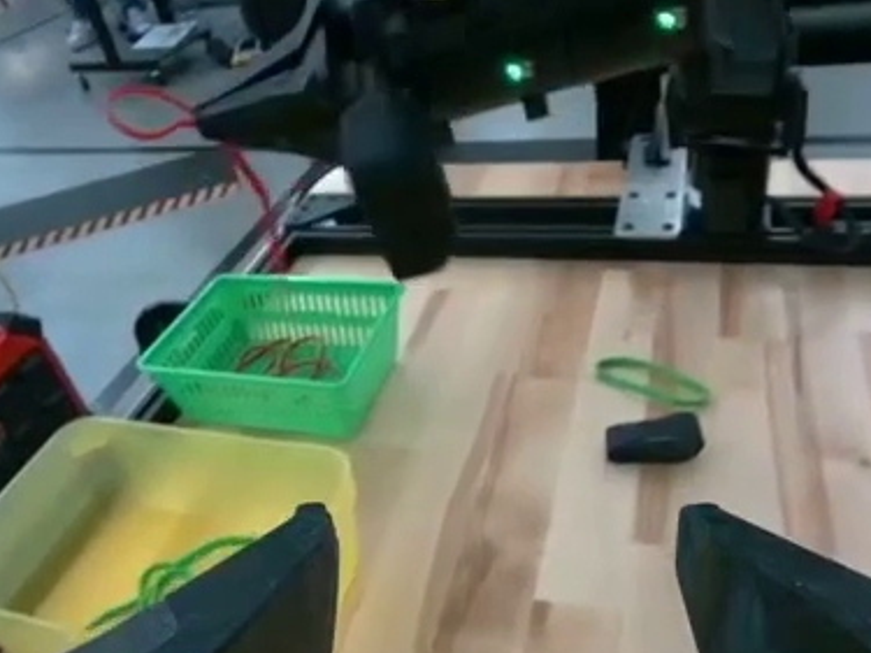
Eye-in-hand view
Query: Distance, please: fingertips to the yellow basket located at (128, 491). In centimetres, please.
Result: 40.4 centimetres
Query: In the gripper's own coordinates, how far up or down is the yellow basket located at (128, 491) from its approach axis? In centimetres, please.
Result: down 15.1 centimetres
